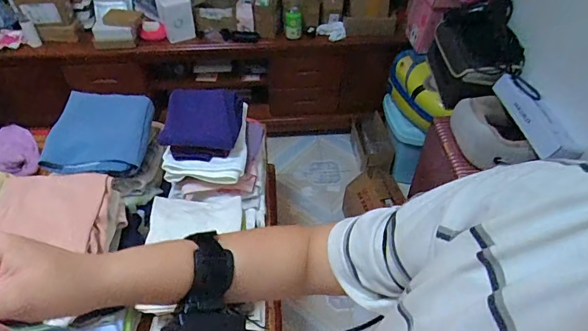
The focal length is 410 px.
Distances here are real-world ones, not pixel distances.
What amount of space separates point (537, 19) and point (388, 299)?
1.292 meters

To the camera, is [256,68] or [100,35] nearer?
[100,35]

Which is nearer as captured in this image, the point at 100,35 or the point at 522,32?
the point at 522,32

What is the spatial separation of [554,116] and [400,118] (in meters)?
0.584

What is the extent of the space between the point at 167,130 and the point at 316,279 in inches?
27.38

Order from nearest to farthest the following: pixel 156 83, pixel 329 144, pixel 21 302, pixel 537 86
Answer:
pixel 21 302 < pixel 537 86 < pixel 156 83 < pixel 329 144

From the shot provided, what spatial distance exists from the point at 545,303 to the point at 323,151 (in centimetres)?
184.5

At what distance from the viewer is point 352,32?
5.724 feet

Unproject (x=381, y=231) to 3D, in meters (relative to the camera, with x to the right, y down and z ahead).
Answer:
(0.073, 0.055, 0.339)

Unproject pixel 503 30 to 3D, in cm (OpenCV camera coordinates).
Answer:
(71.9, -46.5, 139.2)

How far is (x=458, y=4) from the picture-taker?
1496mm

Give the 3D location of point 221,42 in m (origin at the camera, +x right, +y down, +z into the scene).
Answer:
(-0.311, -0.528, 1.738)

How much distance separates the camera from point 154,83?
1865 mm

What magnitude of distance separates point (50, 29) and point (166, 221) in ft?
4.143

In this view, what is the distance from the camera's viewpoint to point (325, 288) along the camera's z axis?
410 millimetres

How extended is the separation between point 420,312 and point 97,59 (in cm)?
178.8

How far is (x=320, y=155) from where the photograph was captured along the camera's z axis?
6.635 ft

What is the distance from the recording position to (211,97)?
106.1 centimetres

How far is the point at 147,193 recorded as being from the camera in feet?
3.575

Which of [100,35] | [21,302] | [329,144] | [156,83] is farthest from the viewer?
[329,144]

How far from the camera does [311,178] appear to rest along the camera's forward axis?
6.359ft

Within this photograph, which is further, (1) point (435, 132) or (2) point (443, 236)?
(1) point (435, 132)

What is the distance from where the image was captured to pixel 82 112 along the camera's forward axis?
3.557 ft
